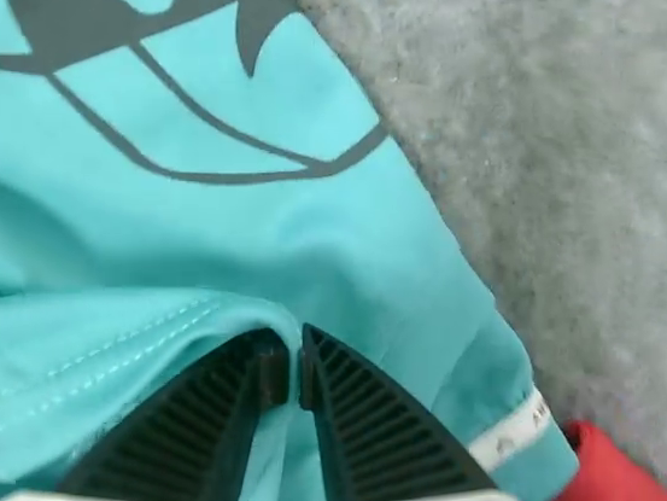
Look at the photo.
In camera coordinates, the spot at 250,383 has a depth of 10.9 centimeters.
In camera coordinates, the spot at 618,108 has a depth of 18.0 centimeters.
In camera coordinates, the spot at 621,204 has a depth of 18.7 centimeters.
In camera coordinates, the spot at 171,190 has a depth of 13.2 centimeters.
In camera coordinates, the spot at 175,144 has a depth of 13.4 centimeters.
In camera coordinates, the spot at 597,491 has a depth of 17.4 centimeters.
